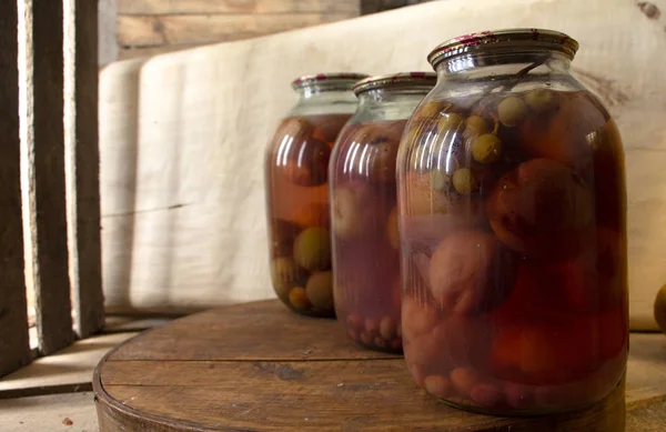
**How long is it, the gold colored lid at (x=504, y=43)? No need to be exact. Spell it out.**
ten centimetres

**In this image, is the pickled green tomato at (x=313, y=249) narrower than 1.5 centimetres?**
no

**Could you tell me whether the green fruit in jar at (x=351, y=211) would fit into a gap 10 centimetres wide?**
yes

